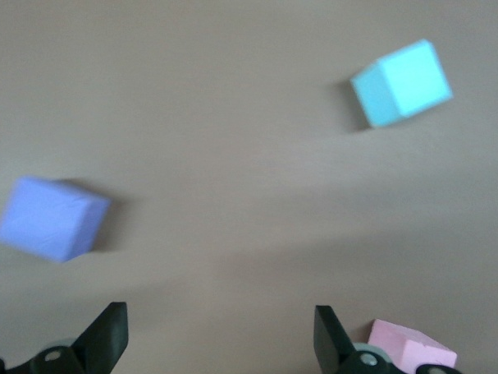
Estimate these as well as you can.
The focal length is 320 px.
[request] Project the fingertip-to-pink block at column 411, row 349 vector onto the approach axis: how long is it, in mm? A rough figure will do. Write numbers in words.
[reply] One hundred forty-nine millimetres.
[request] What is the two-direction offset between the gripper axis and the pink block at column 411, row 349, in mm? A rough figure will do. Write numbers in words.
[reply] One hundred eighty-three millimetres to the right, one hundred three millimetres down.
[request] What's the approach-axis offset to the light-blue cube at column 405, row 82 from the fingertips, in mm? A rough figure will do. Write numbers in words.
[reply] One hundred fifty-five millimetres.
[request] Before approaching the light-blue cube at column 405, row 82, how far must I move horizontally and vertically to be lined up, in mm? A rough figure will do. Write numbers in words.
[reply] One hundred sixty-nine millimetres to the right, one hundred sixty-three millimetres up.
